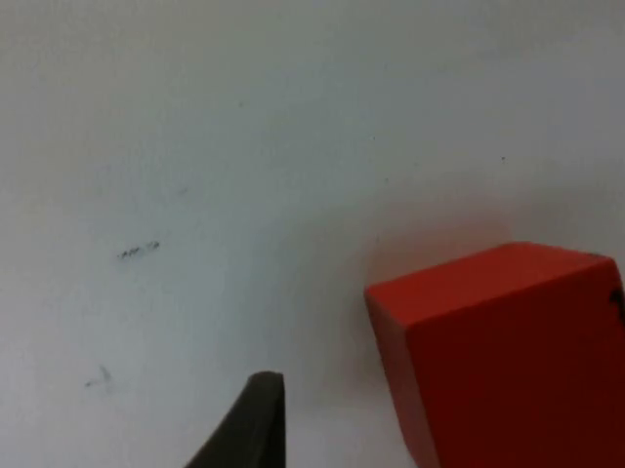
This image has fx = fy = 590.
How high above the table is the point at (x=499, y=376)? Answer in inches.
2 inches
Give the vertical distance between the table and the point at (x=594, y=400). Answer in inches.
2 inches
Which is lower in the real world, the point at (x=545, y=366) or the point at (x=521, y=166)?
the point at (x=521, y=166)
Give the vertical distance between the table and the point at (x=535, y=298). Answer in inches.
2 inches
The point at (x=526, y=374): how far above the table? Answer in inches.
2 inches
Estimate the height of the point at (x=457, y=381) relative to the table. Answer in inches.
2 inches
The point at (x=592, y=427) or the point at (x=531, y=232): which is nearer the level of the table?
the point at (x=531, y=232)
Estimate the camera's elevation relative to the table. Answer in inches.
7 inches
